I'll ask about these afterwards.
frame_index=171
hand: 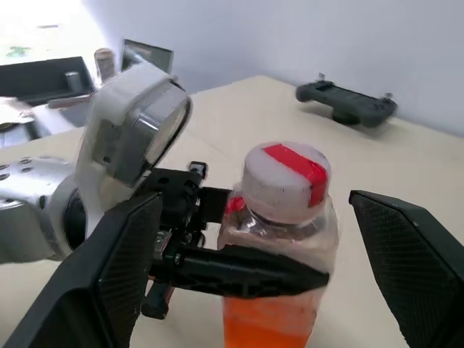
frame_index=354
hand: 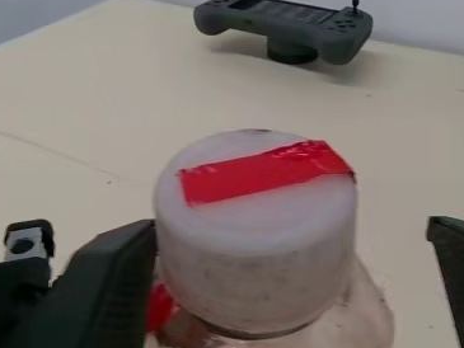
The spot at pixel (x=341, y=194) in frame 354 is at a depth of 8.9 cm.
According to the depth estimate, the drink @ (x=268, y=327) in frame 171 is 15.6 cm from the camera.
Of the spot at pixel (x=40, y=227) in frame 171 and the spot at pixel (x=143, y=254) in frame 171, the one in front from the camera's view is the spot at pixel (x=143, y=254) in frame 171.
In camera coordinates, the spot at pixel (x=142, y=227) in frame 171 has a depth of 8.2 cm.
